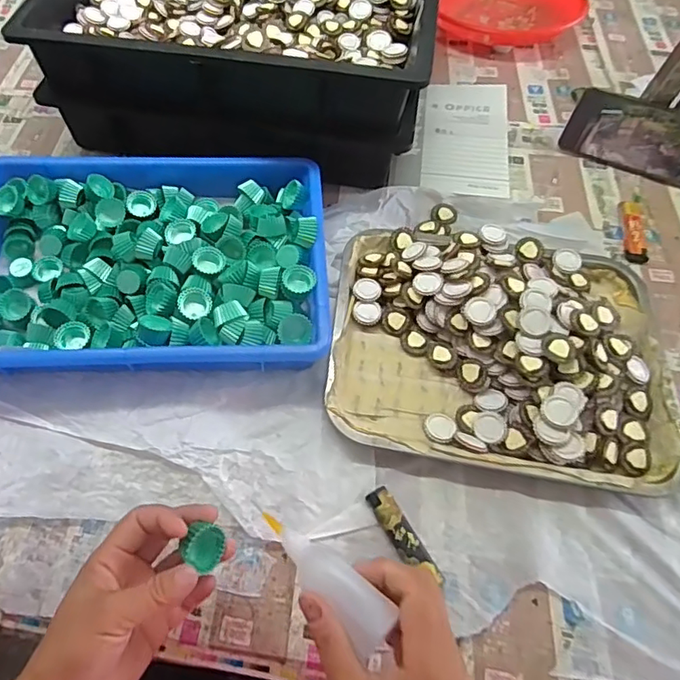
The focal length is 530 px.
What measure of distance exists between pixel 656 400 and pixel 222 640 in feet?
1.379

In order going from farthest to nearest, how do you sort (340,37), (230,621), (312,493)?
(340,37), (312,493), (230,621)

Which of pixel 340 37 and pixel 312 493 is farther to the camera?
pixel 340 37

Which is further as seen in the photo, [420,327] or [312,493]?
[420,327]

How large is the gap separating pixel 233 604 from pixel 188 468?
109mm

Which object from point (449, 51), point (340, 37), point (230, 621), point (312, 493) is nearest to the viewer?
point (230, 621)

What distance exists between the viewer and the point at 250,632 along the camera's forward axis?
42.5 centimetres

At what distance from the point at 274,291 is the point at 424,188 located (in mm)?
245

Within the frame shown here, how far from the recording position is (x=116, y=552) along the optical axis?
1.204 feet

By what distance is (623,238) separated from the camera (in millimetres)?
633

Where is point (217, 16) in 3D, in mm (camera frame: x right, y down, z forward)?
(-154, -410, 617)

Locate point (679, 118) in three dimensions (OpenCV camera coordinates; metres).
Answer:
(0.378, -0.255, 0.645)

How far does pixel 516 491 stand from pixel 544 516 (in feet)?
0.087

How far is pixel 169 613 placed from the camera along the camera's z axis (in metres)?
0.387

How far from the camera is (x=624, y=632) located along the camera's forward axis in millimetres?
455

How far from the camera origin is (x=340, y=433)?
1.627 feet

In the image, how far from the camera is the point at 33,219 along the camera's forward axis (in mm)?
532

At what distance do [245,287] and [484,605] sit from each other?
0.324 metres

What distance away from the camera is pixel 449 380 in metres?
0.539

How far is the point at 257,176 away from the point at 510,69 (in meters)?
0.440

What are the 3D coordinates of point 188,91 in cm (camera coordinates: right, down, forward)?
(-16.4, -27.0, 53.3)

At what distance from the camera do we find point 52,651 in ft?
1.054

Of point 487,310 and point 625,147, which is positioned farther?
point 625,147
